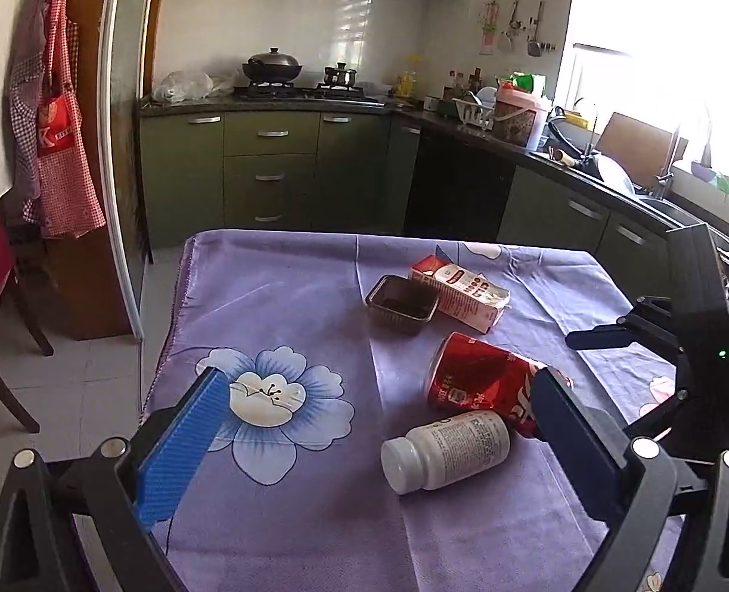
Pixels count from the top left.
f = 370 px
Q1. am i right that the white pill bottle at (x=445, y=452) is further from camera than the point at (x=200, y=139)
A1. No.

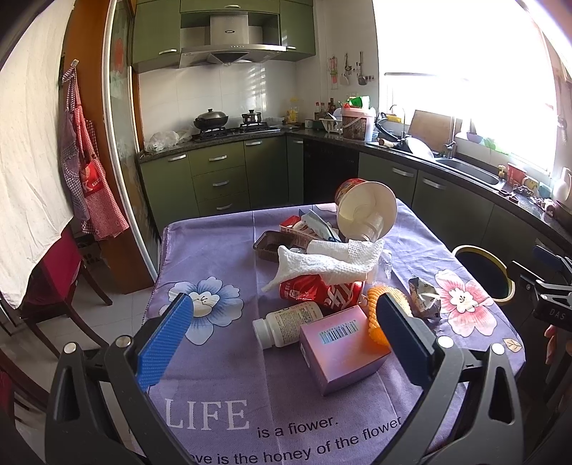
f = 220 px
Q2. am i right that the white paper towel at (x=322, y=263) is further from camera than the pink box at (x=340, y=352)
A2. Yes.

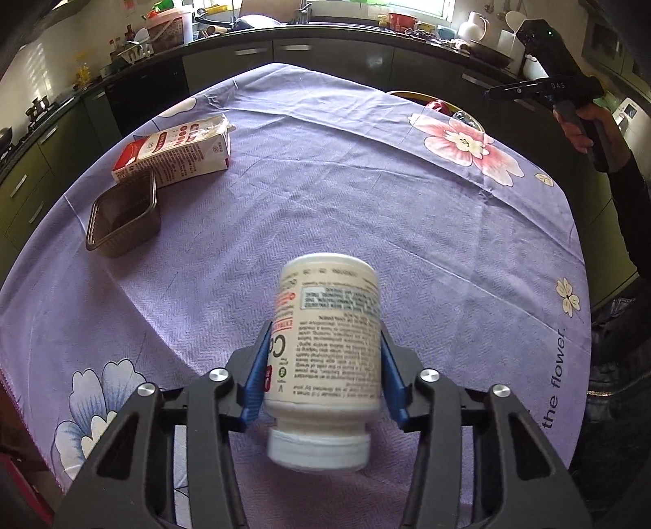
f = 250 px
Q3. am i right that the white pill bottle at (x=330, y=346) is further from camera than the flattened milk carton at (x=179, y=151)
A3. No.

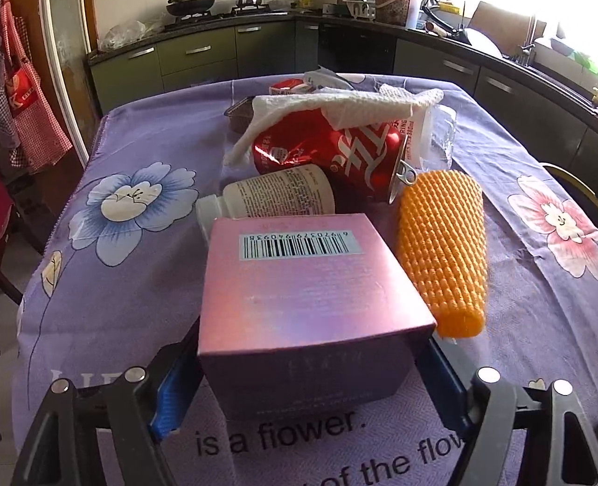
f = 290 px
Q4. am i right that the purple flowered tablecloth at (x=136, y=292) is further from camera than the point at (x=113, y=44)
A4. No.

